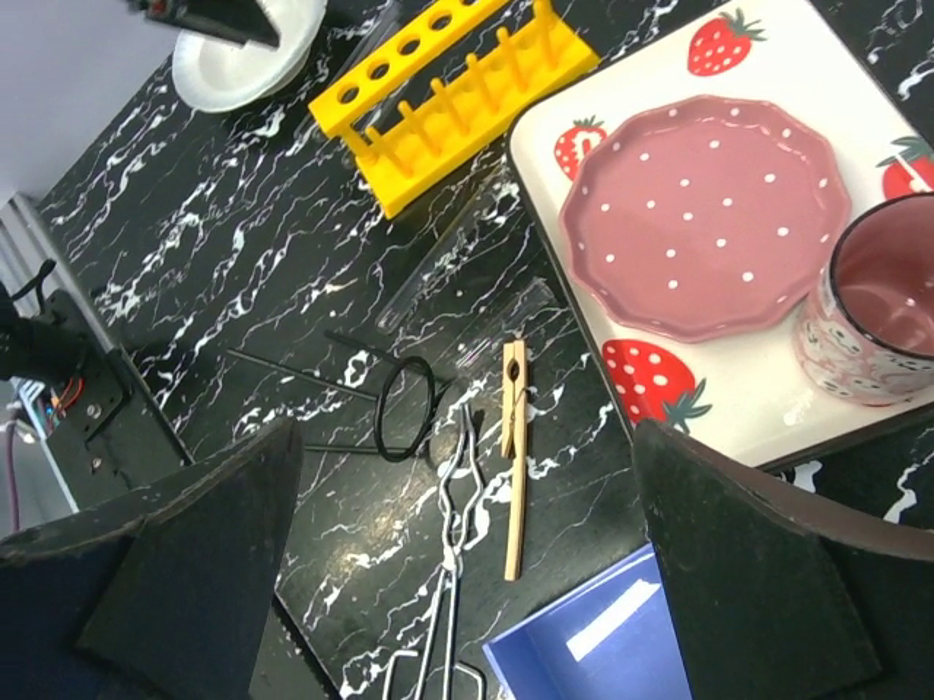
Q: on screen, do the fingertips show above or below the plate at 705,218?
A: below
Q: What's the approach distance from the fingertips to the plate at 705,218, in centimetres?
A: 26.9 cm
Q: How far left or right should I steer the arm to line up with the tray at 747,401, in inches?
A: 7.5 in to the right
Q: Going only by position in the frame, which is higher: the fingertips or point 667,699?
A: the fingertips
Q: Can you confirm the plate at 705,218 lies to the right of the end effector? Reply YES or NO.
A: YES
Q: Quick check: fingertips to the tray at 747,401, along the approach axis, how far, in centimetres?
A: 14.4 cm
